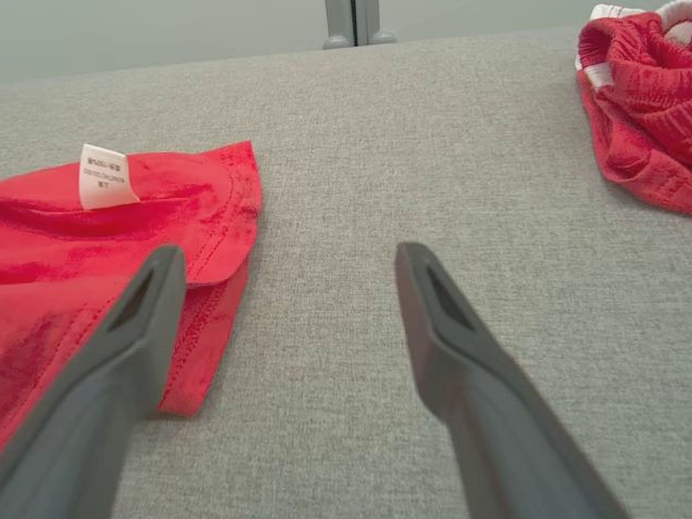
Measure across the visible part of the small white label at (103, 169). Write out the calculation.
True size ≈ 2.7 cm
Edge pixels: (100, 148), (110, 205)
Size in the image = √((110 − 100)² + (205 − 148)²) = 58 px
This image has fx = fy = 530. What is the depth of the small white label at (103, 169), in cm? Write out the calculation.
Depth = focal length × true size / size in the image = 530 × 2.7 / 58 = 24.7 cm
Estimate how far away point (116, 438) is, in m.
0.073
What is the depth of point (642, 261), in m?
0.206
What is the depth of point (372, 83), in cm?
36.0
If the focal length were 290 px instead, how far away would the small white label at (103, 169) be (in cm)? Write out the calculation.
Depth = focal length × true size / size in the image = 290 × 2.7 / 58 = 13.5 cm
